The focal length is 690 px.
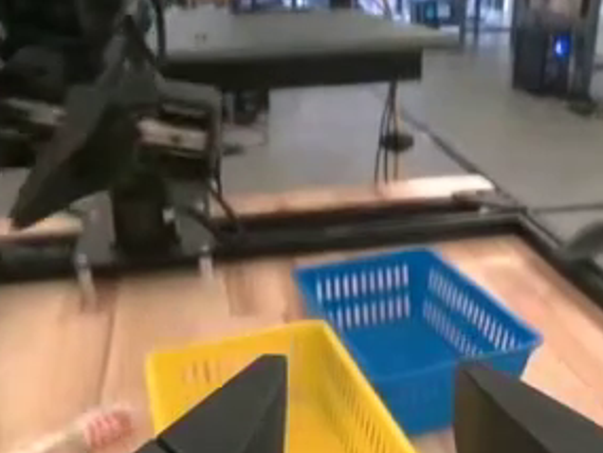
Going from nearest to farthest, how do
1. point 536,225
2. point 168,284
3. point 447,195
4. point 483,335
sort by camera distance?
point 483,335, point 168,284, point 536,225, point 447,195

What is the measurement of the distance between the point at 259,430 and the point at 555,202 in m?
3.183

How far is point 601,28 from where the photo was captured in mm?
4829

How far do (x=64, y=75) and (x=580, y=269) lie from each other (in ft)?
1.428

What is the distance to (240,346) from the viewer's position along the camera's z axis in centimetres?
39.8

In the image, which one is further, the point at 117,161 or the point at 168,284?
the point at 168,284

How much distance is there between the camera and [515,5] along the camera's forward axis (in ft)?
16.039

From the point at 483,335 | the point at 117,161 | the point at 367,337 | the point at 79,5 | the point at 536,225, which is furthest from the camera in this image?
the point at 536,225

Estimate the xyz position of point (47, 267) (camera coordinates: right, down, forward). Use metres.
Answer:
(-0.226, 0.037, 0.615)

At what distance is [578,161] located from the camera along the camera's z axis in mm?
3581

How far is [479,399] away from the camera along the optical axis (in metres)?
0.090

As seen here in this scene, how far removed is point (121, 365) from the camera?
0.491m

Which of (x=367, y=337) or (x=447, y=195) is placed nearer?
(x=367, y=337)

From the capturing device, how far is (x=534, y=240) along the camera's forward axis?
64.9 cm

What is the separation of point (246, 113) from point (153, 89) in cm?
384.1

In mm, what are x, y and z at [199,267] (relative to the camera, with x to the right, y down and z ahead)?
(-92, 38, 631)

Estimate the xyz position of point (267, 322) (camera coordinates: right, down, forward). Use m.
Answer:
(-0.026, 0.076, 0.539)

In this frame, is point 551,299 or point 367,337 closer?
point 367,337

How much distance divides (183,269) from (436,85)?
15.634 ft

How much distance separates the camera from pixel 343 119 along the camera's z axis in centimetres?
419.0

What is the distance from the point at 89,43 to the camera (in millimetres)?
361

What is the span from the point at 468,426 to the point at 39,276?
58.0 centimetres

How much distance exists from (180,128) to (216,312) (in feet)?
0.734
